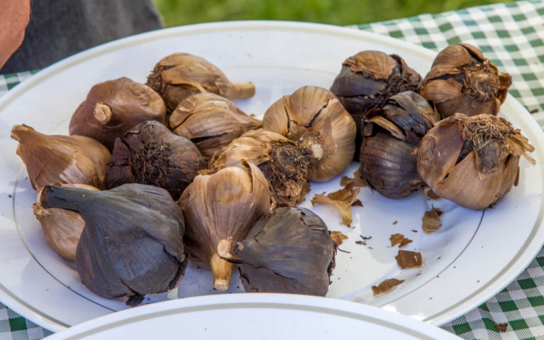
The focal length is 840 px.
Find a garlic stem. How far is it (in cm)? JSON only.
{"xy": [220, 272], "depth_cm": 36.3}
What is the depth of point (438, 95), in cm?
43.4
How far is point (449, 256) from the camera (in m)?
0.390
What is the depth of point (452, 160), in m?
0.395
